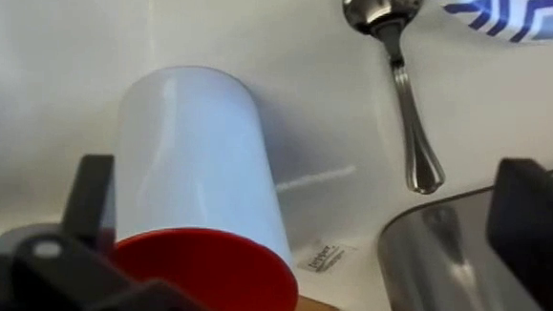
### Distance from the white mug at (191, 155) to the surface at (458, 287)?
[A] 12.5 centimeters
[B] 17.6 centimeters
B

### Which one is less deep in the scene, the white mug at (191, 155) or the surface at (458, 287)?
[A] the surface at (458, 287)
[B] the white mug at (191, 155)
B

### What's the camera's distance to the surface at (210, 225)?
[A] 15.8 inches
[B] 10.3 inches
B

